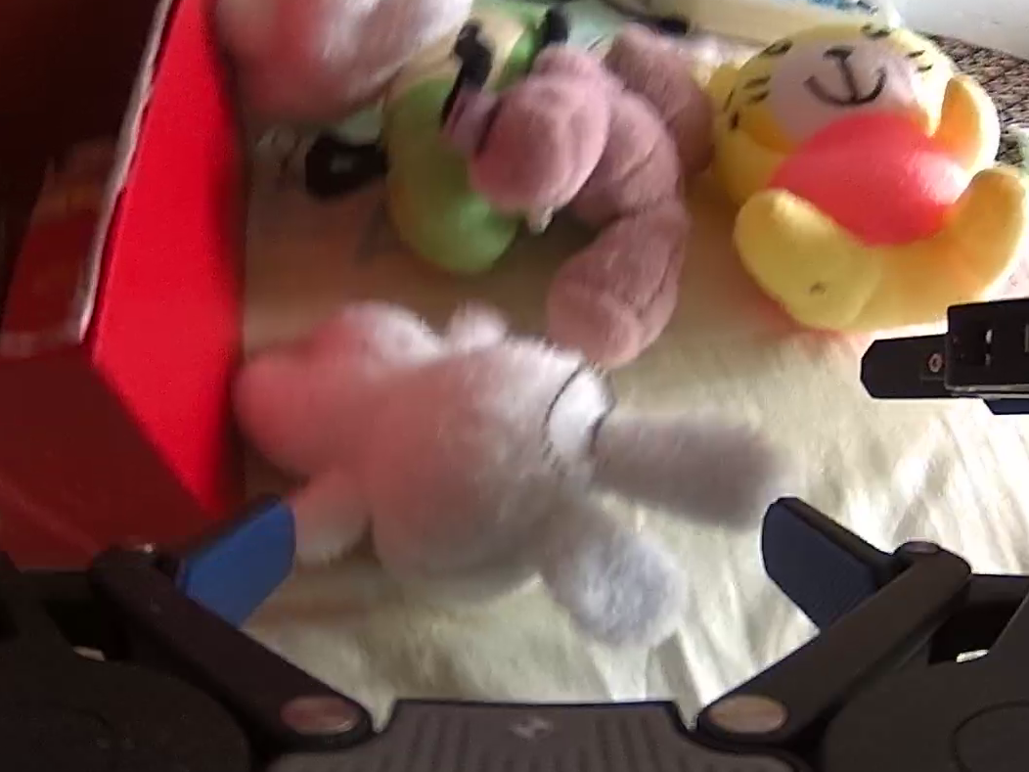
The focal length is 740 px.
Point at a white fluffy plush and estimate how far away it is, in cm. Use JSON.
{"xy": [469, 449], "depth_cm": 18.7}
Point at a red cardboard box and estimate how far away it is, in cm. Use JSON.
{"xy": [67, 444], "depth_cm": 16.0}
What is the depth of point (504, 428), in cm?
18.7
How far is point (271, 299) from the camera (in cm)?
29.1
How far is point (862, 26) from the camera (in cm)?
31.8
